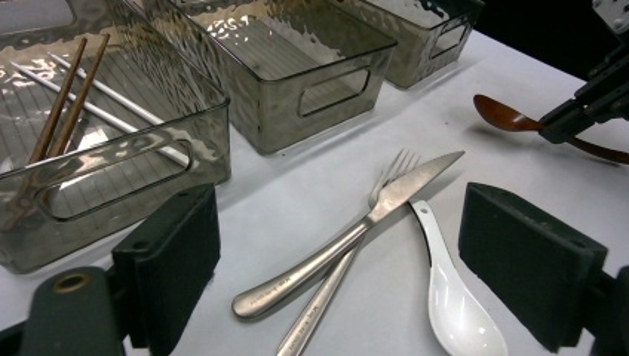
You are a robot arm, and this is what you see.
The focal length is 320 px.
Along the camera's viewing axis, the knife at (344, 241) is 9.1 in out.
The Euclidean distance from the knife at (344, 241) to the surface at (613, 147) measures 14.2 in.
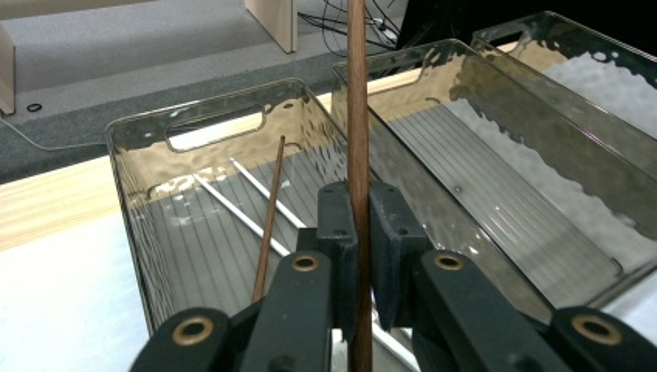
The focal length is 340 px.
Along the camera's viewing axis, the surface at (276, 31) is 68.1 in out.
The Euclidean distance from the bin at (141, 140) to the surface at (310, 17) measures 75.4 in.
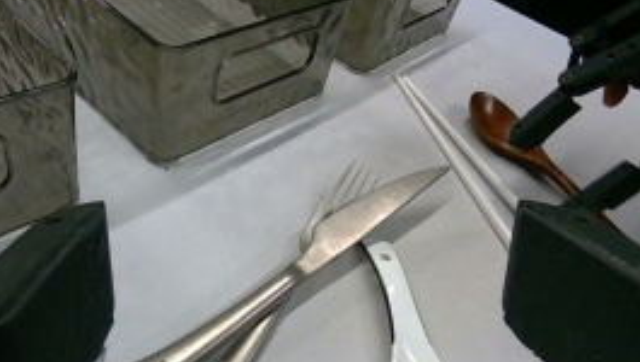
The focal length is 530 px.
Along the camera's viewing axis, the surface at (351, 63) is 16.5 in out.
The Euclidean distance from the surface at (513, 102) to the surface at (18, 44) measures 14.3 in.
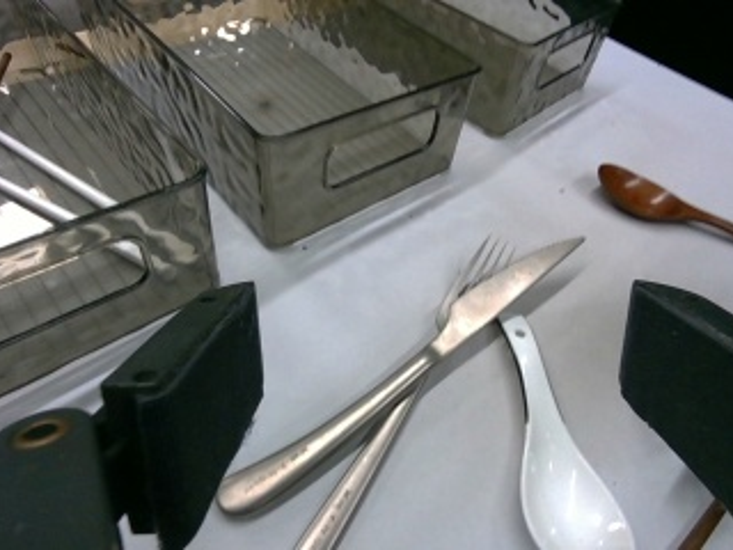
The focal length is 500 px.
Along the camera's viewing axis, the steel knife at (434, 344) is 9.5 in out.
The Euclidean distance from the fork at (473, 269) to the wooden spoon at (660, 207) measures 5.9 in.
